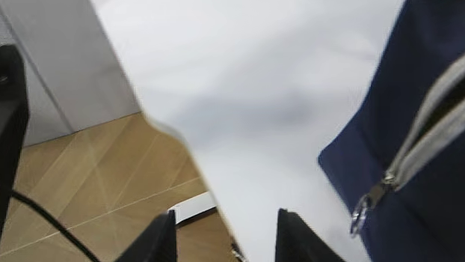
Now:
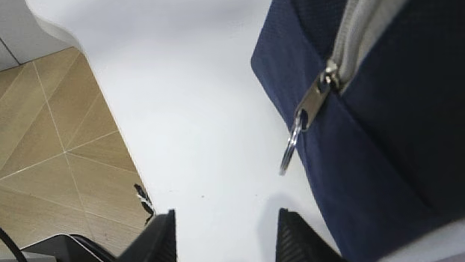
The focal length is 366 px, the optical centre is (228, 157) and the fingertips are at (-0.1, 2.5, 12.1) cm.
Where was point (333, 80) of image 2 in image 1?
[391, 183]
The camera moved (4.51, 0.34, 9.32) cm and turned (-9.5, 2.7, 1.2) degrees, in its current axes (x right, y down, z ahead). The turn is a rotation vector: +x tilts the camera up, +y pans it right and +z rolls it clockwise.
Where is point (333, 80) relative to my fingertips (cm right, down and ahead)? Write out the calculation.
Same point in image 1: (391, 183)
Lens distortion: small
Without the rotation = (391, 183) rotated by (9.5, -2.7, -1.2) degrees = (371, 119)
Disparity in y = 119 - 80 = 39 px
Pixels from centre = 119 - 157 = -38 px
Depth = (focal length * move down - pixels from centre * move ahead) / disparity = (366 * 0.34 - (-38) * 9.32) / 39 = (124.44 - (-354.16)) / 39 = 478.6 / 39 = 12.3 cm
Right of the camera = (x - centre x) * depth / focal length = (333 - 228) * 12.3 / 366 = 3.5 cm
Down from the camera = (y - centre y) * depth / focal length = (80 - 157) * 12.3 / 366 = -2.6 cm
From the fingertips = (right, down, depth) - fingertips = (3.5, -2.6, 12.3) - (-0.1, 2.5, 12.1) = (3.6, -5.1, 0.2) cm
Between the fingers? no
